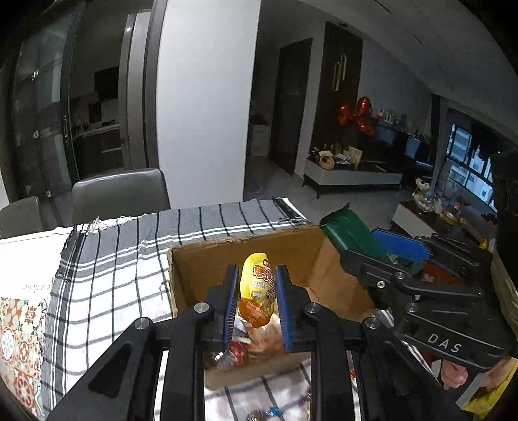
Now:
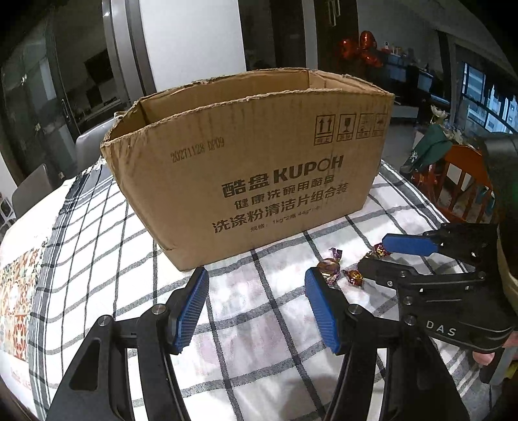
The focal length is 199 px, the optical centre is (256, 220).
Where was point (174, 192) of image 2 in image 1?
[232, 376]
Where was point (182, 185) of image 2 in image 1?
[239, 374]
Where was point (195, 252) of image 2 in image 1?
[226, 384]
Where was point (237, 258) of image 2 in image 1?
[251, 381]
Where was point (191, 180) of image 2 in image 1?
[246, 372]
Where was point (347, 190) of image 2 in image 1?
hidden
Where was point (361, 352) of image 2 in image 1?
on the gripper
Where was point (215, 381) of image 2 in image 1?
out of view
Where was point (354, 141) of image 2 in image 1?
hidden
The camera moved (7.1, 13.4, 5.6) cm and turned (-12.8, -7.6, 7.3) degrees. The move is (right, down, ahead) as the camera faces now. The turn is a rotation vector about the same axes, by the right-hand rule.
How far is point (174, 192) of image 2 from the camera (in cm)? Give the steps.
In image 1: (232, 376)
Lens distortion: too large to triangulate
Depth by eye: about 12.4 cm
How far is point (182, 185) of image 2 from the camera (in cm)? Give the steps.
In image 1: (239, 374)
Lens distortion: too large to triangulate
Depth by eye: about 12.3 cm
